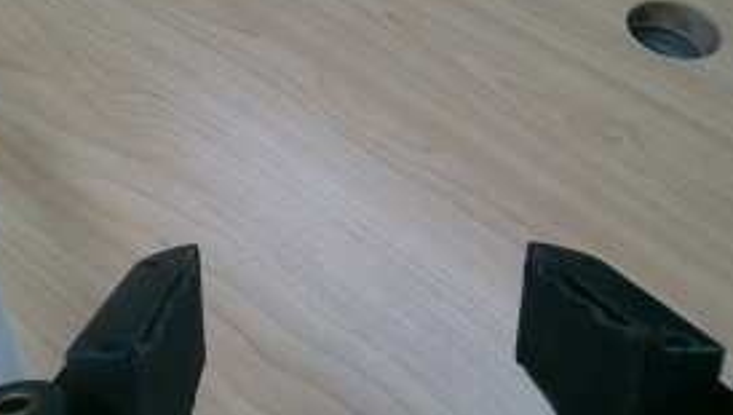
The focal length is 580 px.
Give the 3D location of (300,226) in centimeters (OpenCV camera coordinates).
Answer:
(-2.9, 0.8, 24.9)

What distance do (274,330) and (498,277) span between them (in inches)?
3.71

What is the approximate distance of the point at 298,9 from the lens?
332 mm

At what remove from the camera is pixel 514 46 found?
32.5 centimetres

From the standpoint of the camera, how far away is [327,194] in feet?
0.854

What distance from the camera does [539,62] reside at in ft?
1.048

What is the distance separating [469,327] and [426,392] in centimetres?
3.2

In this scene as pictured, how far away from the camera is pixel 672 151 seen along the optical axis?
290mm

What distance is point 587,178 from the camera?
0.277 metres

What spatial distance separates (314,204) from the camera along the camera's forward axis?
0.840 ft

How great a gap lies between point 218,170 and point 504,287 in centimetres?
13.5

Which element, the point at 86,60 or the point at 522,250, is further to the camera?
the point at 86,60

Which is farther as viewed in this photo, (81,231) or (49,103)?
(49,103)

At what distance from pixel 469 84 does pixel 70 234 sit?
205mm

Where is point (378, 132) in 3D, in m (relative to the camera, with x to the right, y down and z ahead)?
(0.005, -0.036, 0.284)

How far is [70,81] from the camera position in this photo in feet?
0.946

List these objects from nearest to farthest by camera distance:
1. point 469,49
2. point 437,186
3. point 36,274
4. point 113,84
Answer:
point 36,274, point 437,186, point 113,84, point 469,49

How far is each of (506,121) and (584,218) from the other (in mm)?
61

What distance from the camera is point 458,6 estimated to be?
342 mm

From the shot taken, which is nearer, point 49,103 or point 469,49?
point 49,103

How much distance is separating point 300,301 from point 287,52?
0.479 ft

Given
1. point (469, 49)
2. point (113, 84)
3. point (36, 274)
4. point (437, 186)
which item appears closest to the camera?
point (36, 274)

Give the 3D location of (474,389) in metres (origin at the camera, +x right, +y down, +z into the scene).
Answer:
(0.039, 0.067, 0.215)
